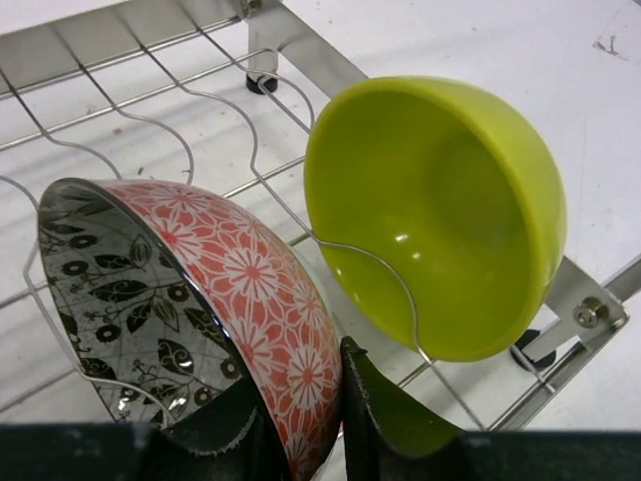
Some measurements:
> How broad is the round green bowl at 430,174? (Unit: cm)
about 10.0 centimeters
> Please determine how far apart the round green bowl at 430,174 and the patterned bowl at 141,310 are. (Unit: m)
about 0.125 meters
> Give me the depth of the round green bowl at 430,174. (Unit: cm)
about 18.7 centimeters
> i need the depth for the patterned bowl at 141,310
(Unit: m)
about 0.164 meters
